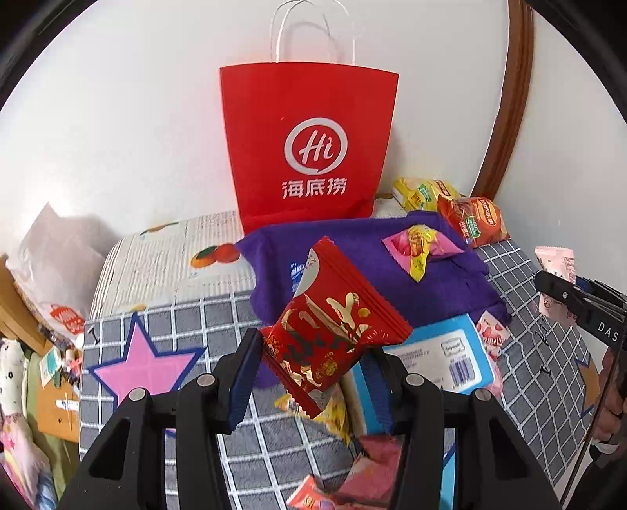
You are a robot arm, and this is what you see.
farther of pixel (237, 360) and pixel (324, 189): pixel (324, 189)
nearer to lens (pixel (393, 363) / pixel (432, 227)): pixel (393, 363)
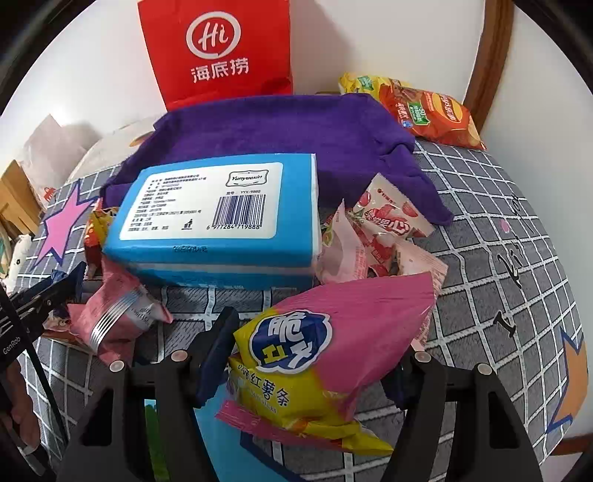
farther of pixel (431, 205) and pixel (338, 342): pixel (431, 205)
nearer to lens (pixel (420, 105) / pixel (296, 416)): pixel (296, 416)
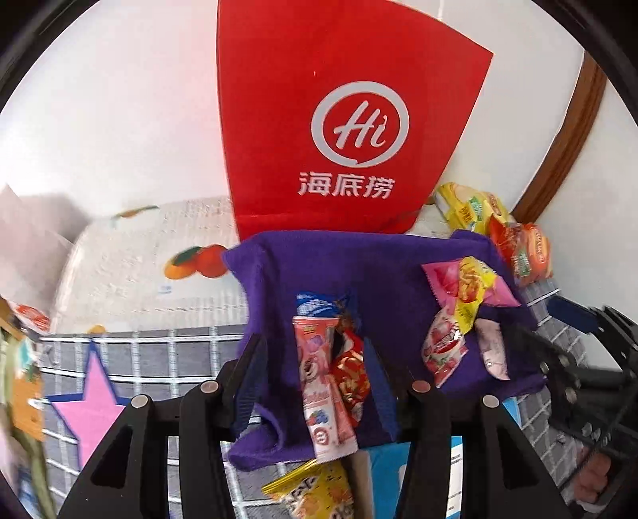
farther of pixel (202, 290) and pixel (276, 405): pixel (202, 290)
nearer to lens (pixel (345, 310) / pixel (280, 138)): pixel (280, 138)
